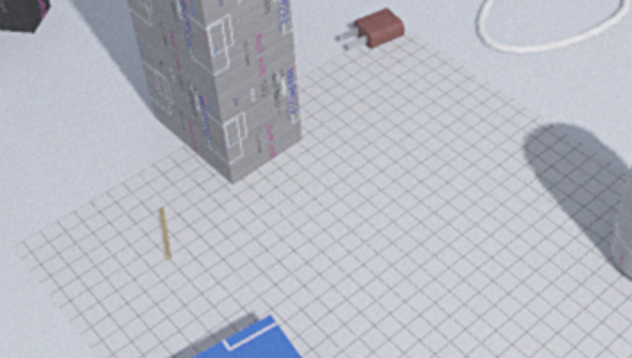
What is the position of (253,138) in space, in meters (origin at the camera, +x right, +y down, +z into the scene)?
(-0.042, -0.027, 0.621)

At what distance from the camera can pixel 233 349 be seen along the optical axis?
0.515 meters

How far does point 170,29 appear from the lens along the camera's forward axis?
0.574m

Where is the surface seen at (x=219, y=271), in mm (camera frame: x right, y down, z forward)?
(-61, 58, 587)

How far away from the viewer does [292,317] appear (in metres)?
0.560

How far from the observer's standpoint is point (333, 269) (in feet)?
1.913

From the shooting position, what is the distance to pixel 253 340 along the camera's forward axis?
0.519 meters

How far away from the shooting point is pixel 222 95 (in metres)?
0.576

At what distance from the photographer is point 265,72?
59.2 cm

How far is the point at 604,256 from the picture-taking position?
0.578 m

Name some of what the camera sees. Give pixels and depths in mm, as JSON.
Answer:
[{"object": "charger", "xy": [375, 29], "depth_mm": 718}, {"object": "box", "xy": [212, 27], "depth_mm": 536}]
